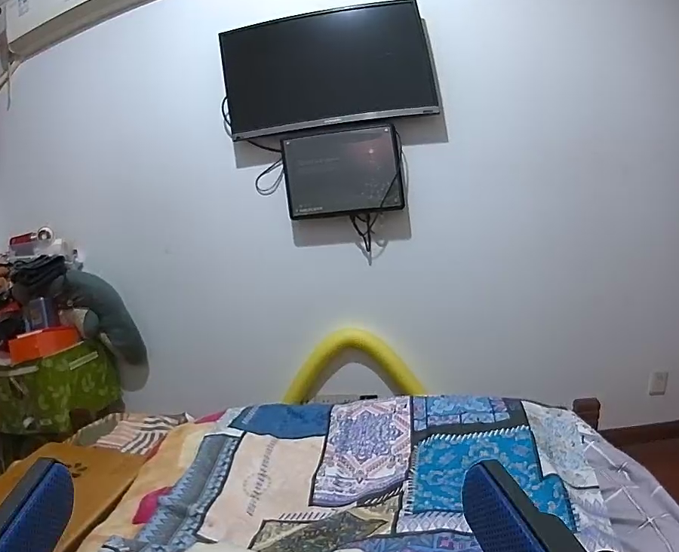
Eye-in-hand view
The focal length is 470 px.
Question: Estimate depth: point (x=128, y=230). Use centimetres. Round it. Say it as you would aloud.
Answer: One hundred seventy-six centimetres.

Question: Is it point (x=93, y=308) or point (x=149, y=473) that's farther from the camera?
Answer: Point (x=93, y=308).

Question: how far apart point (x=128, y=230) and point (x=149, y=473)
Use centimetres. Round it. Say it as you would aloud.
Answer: One hundred twenty-three centimetres.

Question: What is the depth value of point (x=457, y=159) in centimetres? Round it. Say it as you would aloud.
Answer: One hundred fifty-seven centimetres.

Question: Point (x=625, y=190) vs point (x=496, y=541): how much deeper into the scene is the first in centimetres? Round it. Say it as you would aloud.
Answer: One hundred forty centimetres.

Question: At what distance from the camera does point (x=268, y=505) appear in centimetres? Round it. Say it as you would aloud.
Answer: Seventy-one centimetres.

